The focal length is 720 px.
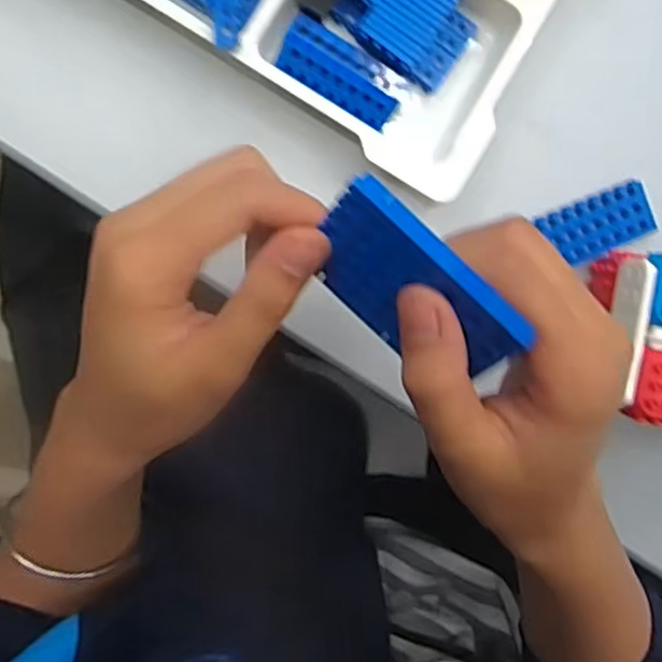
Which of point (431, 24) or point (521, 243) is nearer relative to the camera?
point (521, 243)

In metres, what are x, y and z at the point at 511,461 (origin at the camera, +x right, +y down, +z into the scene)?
(0.058, 0.041, 0.229)

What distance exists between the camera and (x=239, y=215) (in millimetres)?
231

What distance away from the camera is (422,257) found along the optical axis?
8.14 inches

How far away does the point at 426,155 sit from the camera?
0.35 m

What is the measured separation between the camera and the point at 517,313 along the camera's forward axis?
0.684 ft

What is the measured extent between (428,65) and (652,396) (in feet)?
0.63

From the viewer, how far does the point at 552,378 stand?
211 millimetres

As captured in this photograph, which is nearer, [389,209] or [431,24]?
[389,209]

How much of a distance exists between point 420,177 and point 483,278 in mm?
144

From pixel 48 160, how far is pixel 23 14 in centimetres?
6.8

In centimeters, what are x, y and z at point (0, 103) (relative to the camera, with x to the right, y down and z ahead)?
(-15.5, -10.8, 34.5)

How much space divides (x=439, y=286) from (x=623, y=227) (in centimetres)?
21.1

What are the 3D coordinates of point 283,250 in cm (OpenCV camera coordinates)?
(-1.4, -2.6, 22.6)

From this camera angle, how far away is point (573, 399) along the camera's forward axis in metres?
0.21

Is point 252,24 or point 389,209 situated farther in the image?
point 252,24

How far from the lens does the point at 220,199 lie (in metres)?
0.23

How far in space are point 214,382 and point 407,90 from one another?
19.4 centimetres

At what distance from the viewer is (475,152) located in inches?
13.29

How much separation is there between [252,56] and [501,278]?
0.18 meters

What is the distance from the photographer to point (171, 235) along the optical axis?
0.23 meters
